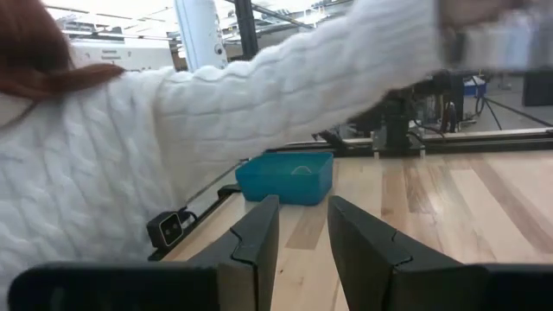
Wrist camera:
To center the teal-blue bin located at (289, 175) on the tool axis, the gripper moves 8 millimeters right and 159 millimeters down.
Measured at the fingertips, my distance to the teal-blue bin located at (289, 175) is 411 millimeters.
